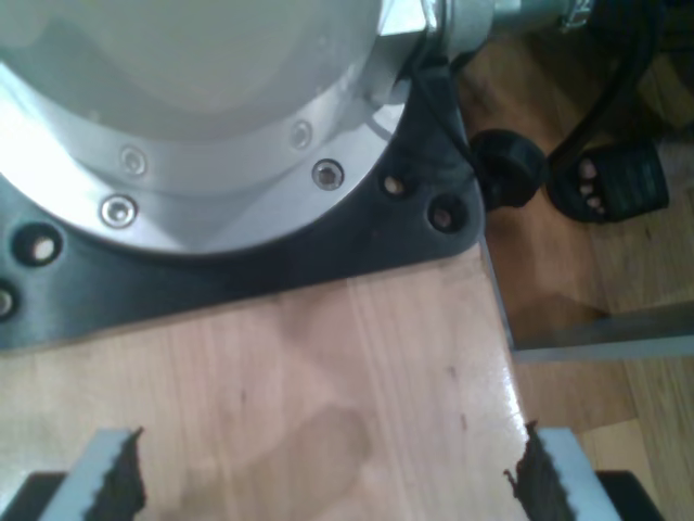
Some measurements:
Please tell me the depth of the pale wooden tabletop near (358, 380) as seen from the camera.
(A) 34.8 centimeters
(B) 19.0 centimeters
(B) 19.0 centimeters
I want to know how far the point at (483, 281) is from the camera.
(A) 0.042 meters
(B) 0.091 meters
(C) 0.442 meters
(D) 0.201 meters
(D) 0.201 meters
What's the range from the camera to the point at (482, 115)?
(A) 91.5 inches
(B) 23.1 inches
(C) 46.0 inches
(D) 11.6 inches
(C) 46.0 inches
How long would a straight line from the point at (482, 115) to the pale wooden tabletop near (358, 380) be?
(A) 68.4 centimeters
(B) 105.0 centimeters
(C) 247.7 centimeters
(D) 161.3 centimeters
(B) 105.0 centimeters
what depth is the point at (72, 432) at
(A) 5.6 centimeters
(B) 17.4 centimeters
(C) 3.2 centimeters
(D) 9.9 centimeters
(B) 17.4 centimeters
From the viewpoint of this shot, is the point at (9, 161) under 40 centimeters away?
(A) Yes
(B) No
(A) Yes
